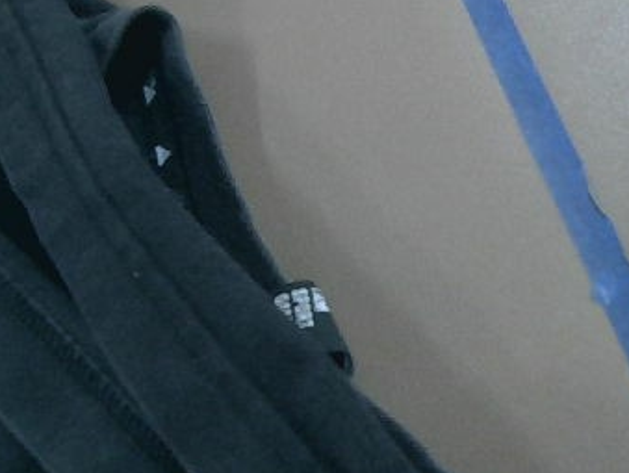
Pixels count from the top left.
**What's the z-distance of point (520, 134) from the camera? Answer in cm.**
20.8

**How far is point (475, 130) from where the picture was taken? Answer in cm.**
21.2

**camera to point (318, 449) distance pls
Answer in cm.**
18.0

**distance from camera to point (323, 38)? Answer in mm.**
239

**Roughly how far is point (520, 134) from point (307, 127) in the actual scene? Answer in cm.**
5.8

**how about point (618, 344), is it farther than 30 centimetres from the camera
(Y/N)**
N

